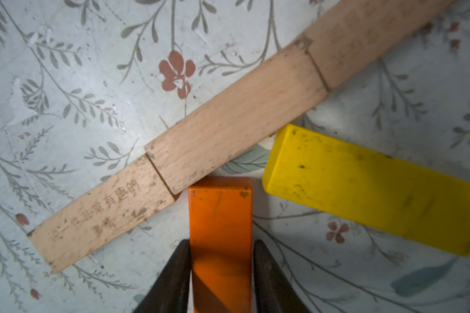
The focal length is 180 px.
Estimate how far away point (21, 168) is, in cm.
10.2
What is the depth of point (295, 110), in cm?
7.3
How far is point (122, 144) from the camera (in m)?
0.096
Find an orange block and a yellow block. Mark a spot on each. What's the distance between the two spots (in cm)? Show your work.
Orange block: pixel (221, 212), depth ≈ 8.2 cm
Yellow block: pixel (367, 189), depth ≈ 7.7 cm
Offset across the image ≈ 6.2 cm
Depth offset = 8.2 − 7.7 = 0.5 cm
Distance = √(offset across the image² + depth offset²) = √(6.2² + 0.5²) = 6.2 cm
